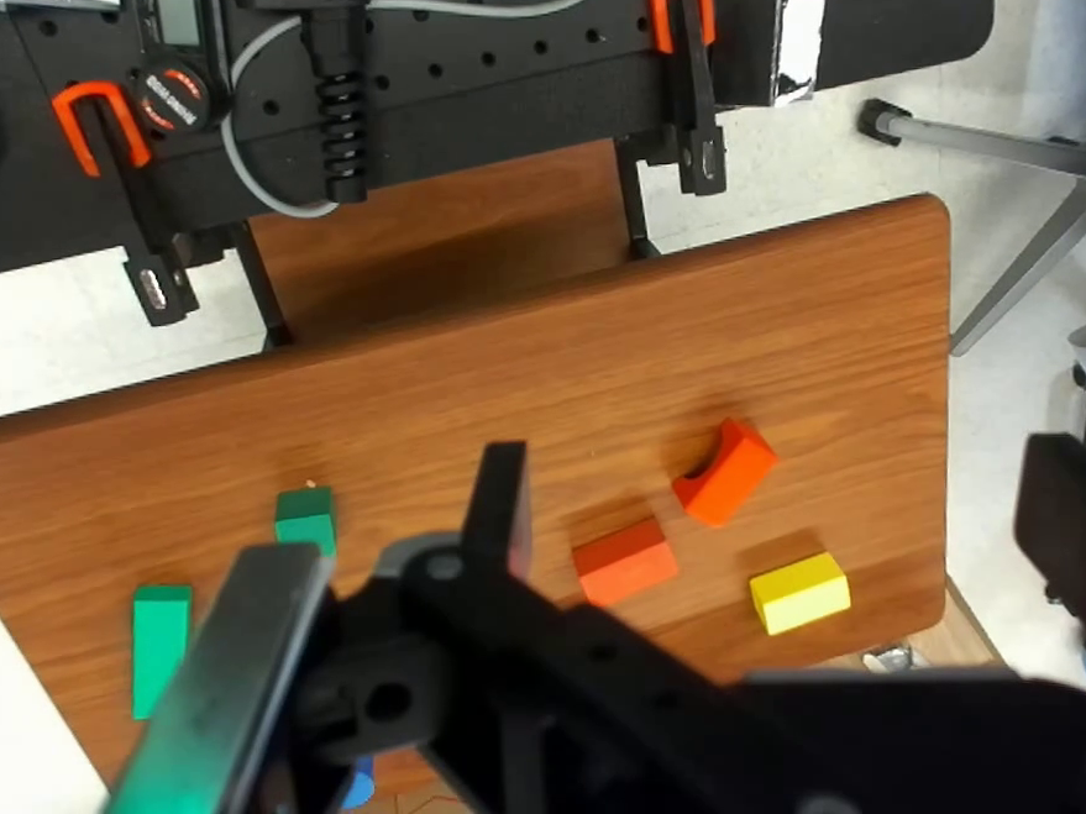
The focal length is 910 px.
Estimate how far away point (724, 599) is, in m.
0.633
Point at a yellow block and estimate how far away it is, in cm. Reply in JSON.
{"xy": [803, 589], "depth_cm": 62.4}
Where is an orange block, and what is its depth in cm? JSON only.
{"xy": [622, 562], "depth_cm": 57.4}
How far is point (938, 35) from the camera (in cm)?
49.4
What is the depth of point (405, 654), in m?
0.105
